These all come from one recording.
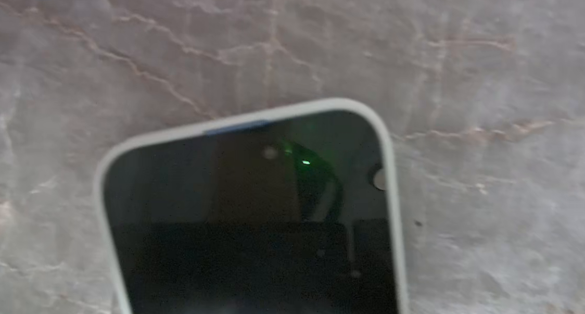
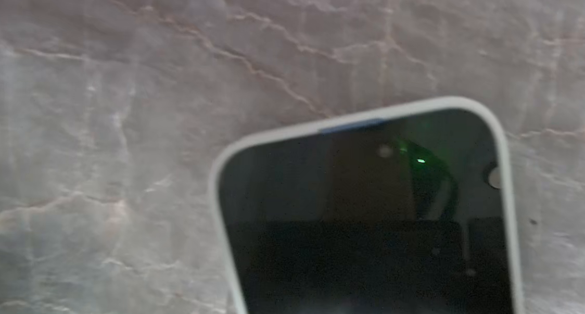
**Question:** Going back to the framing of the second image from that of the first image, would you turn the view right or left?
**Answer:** left

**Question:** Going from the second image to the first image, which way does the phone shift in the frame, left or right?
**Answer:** left

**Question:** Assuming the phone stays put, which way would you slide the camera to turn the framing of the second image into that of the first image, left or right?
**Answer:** right

